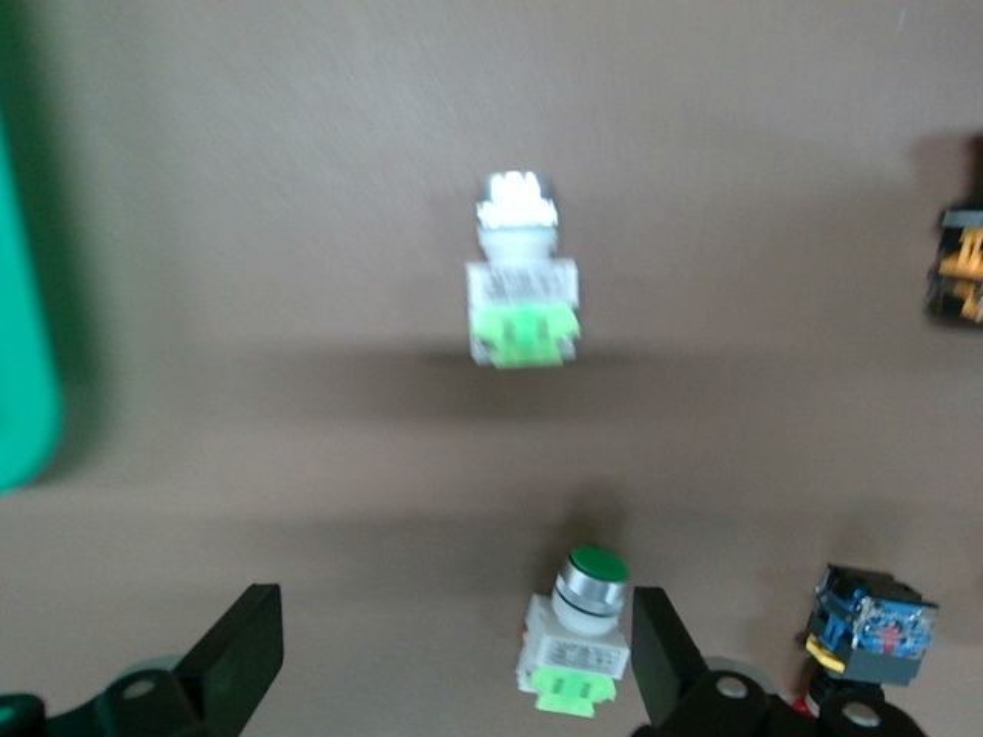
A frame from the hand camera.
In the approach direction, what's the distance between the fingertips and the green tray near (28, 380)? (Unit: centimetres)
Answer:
Around 2.8 centimetres to go.
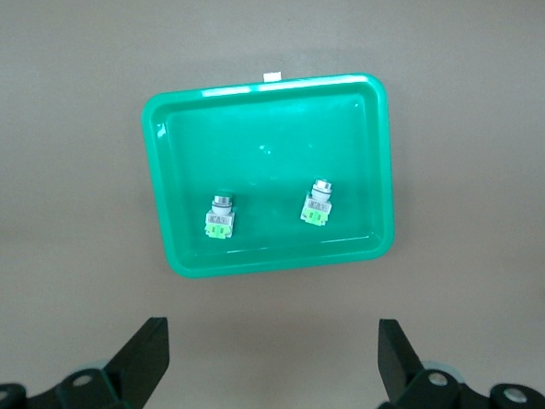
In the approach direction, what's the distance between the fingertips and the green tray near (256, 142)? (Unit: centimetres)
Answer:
Around 35.8 centimetres to go.
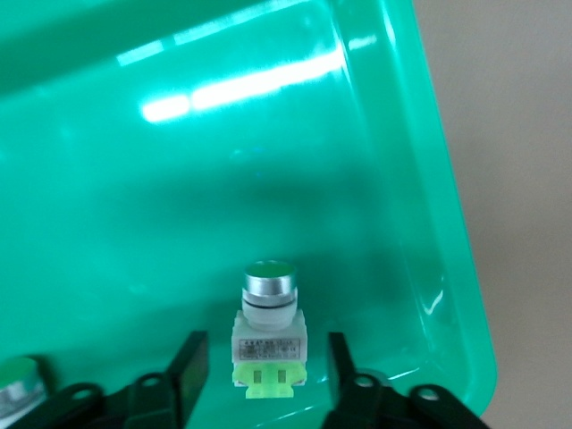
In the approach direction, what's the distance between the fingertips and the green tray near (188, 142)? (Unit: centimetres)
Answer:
Around 1.5 centimetres to go.
